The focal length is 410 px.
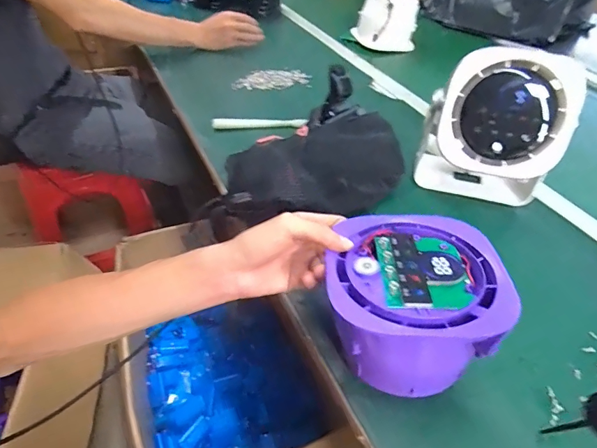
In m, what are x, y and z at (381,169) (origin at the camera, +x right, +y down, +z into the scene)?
(0.115, -0.076, 0.577)

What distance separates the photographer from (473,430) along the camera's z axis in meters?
0.363

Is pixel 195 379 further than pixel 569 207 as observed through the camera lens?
Yes

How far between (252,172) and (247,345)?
2.215 ft

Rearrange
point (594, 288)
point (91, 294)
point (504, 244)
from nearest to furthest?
point (91, 294), point (594, 288), point (504, 244)

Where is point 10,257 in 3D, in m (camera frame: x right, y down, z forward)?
(-0.645, 0.075, 0.883)

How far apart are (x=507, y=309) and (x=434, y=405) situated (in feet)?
0.424

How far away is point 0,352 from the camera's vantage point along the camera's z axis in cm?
35.8

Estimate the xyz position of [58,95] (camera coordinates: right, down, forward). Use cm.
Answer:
(-55.8, -29.8, 91.3)

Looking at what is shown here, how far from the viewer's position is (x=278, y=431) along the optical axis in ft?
2.877

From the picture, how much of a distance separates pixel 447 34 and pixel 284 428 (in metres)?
1.027

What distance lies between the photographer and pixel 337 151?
1.712ft

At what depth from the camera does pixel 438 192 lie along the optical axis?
0.595 meters

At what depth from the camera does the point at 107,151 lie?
956 mm

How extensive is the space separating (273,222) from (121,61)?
155.1 cm

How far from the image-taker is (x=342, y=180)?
52.7 cm

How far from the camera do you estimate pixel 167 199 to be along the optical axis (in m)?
1.473

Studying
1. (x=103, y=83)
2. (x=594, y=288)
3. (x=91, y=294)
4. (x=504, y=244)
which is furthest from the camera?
(x=103, y=83)

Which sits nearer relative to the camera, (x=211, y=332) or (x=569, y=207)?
(x=569, y=207)

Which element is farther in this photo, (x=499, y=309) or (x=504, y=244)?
(x=504, y=244)

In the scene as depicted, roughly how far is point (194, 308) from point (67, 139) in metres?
0.746

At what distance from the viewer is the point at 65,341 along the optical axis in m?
0.380

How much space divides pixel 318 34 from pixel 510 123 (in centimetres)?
68.4
